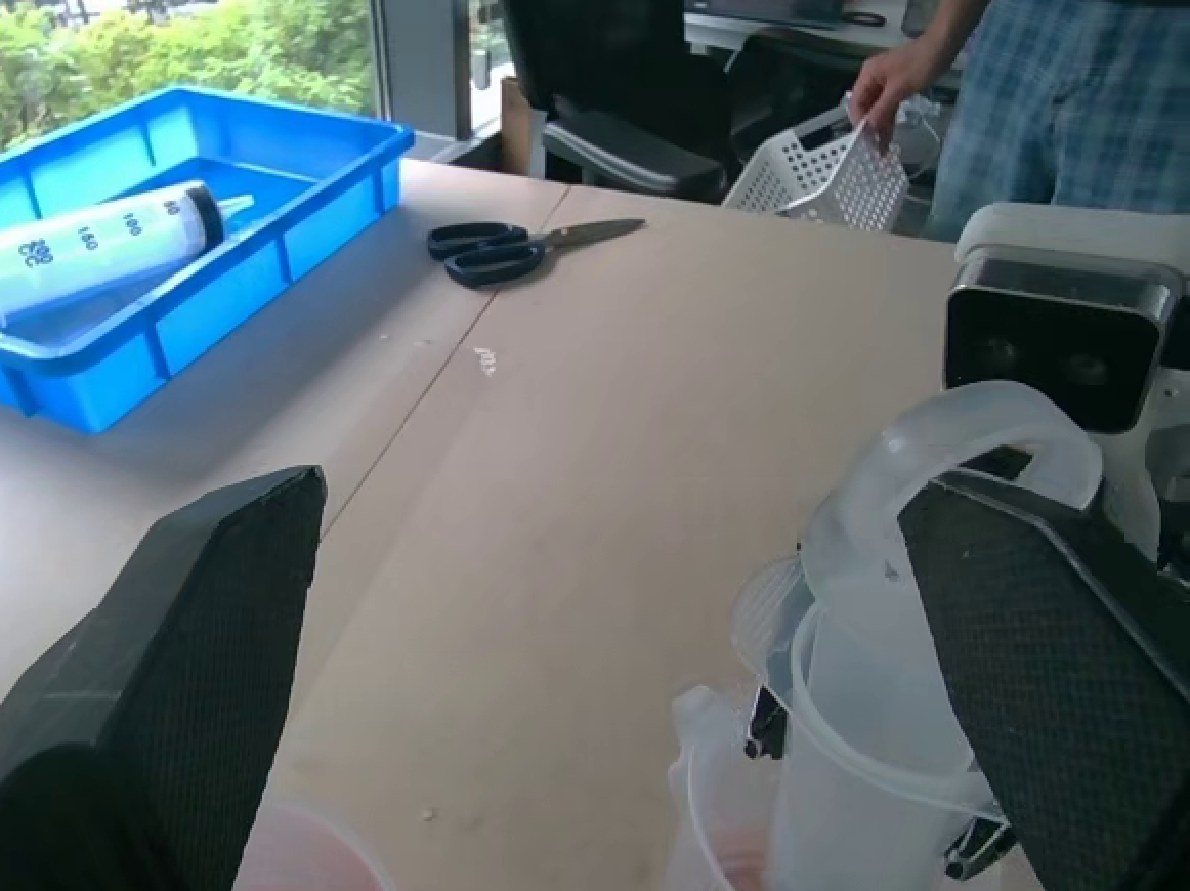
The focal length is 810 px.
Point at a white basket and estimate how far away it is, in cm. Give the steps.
Pixel: (846, 183)
Edge pixels: (756, 153), (906, 176)
Size in the image = sqrt((906 - 756)^2 + (176 - 153)^2) = 152 px
True size ≈ 16.5 cm
Distance from the camera = focal length * true size / size in the image = 810 * 16.5 / 152 = 87.9 cm
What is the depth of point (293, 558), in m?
0.090
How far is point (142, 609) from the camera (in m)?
0.065
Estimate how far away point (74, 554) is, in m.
0.363
